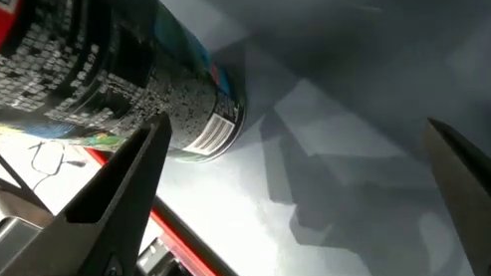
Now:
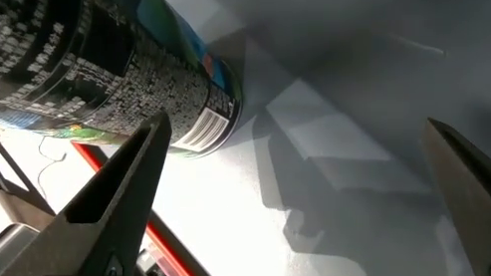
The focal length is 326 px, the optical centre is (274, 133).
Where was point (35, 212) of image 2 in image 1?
[29, 207]
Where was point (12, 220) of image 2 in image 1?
[5, 214]
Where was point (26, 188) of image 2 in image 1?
[18, 185]
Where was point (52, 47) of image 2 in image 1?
moved
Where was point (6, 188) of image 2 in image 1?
out of view
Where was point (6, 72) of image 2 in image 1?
moved
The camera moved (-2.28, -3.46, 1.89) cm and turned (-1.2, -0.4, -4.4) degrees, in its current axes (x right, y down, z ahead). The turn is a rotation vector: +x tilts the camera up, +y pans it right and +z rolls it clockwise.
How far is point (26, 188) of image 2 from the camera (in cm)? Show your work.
In image 1: (18, 185)
Lens distortion: small
With the camera's turn undone = (18, 185) rotated by (1.2, 0.4, 4.4) degrees = (19, 158)
Disparity in y = 158 − 188 = -30 px
Pixels from centre = 158 − 133 = 25 px
Depth = (focal length × move down − pixels from centre × move ahead) / disparity = (326 × (-3.46) − 25 × 1.89) / (-30) = (-1127.96 − 47.25) / (-30) = -1175.21 / (-30) = 39.2 cm
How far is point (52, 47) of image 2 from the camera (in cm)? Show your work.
In image 1: it moved, so can't triangulate
Estimated depth ≈ 7.9 cm
